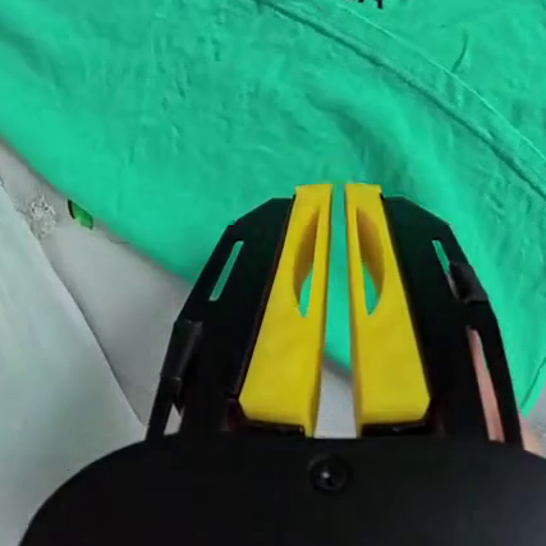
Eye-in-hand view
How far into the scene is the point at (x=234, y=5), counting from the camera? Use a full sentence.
The point at (x=234, y=5) sits 194mm from the camera.

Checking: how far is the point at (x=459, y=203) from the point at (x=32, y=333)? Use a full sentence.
The point at (x=459, y=203) and the point at (x=32, y=333) sit about 315mm from each other.

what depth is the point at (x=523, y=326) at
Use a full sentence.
Seen from the camera, the point at (x=523, y=326) lies at a depth of 204mm.

